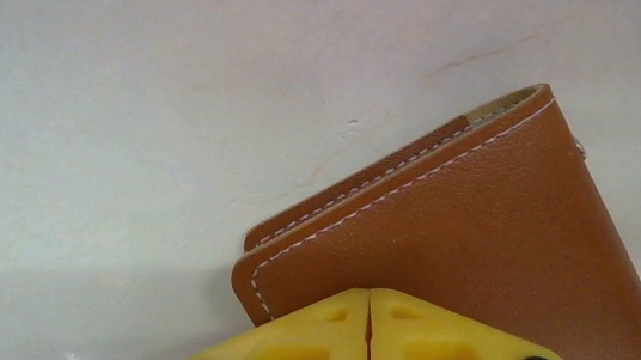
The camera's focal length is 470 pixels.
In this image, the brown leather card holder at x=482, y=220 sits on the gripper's right.
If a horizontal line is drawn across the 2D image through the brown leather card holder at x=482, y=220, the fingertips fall below it.
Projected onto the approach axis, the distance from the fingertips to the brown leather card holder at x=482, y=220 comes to 0.3 in.
